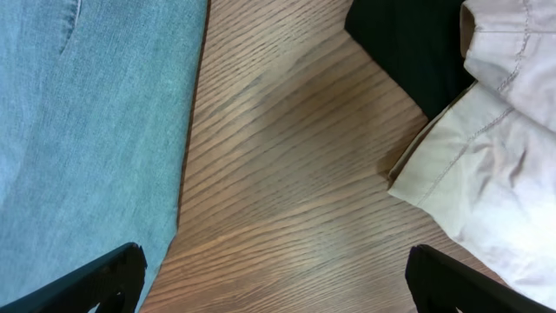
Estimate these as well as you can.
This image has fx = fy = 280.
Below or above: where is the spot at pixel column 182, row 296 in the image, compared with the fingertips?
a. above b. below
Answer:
b
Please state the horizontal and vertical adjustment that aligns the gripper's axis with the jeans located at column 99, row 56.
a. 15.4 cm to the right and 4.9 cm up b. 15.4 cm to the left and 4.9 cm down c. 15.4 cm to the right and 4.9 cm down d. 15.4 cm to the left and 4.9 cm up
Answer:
d
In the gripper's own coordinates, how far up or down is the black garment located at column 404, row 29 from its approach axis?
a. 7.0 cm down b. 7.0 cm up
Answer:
b
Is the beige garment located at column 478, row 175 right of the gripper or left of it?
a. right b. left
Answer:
a
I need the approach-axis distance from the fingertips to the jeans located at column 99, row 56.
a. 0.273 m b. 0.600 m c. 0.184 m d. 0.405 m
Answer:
c
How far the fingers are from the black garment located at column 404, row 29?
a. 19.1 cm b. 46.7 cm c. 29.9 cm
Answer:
a
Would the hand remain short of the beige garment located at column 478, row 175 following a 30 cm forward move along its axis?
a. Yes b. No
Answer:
b
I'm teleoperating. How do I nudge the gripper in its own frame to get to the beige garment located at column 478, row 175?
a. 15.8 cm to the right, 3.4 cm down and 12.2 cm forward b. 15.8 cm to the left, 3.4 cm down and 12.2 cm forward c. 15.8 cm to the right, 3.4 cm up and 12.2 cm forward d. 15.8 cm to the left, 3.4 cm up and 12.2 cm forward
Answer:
a
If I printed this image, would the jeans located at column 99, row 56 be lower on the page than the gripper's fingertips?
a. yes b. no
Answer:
b
